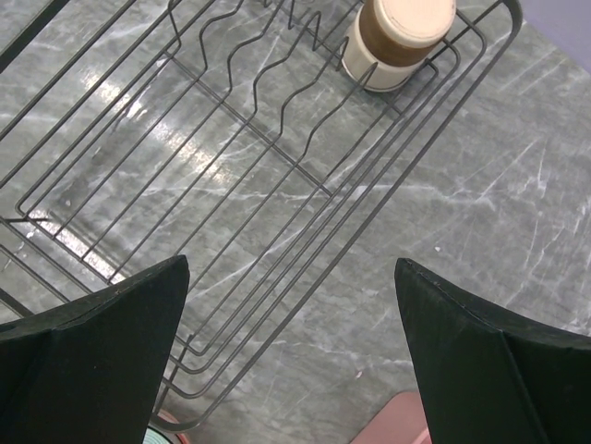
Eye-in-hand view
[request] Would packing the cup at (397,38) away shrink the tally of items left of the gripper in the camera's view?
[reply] No
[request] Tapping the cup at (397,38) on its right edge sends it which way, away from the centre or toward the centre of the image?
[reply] Toward the centre
